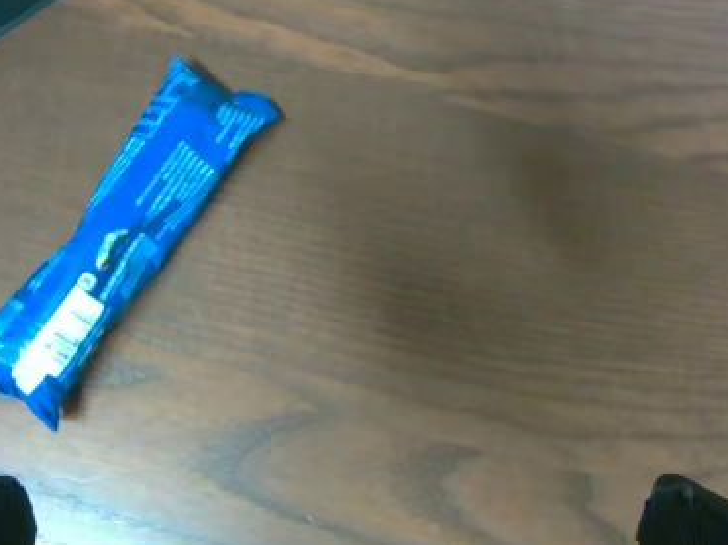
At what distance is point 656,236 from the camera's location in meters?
0.35

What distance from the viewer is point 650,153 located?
366 millimetres

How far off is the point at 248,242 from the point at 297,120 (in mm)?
72

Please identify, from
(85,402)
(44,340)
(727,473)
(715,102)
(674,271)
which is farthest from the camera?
(715,102)

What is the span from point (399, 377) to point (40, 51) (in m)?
0.25

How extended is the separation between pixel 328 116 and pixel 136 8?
12.1 centimetres

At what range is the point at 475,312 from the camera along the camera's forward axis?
327mm

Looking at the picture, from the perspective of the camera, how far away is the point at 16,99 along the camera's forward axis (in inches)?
12.62

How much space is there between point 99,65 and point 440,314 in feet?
0.73

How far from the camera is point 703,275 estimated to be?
13.81 inches

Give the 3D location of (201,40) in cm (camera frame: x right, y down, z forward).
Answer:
(-8.9, -12.6, 34.4)

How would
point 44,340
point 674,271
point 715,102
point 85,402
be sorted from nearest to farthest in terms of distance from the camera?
1. point 44,340
2. point 85,402
3. point 674,271
4. point 715,102

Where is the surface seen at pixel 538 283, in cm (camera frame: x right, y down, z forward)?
(9.0, 0.6, 33.6)

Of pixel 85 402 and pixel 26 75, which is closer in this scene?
pixel 85 402

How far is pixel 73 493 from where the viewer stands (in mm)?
278

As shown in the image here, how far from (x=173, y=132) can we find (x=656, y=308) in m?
0.26

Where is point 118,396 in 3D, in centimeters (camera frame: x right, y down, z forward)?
(-11.5, 5.9, 29.1)

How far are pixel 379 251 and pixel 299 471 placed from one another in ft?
0.38

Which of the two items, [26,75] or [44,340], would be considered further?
[26,75]

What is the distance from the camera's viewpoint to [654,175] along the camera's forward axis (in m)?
0.36

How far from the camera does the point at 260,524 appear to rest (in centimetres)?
28.6

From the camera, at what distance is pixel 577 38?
379mm

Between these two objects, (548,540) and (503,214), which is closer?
(548,540)
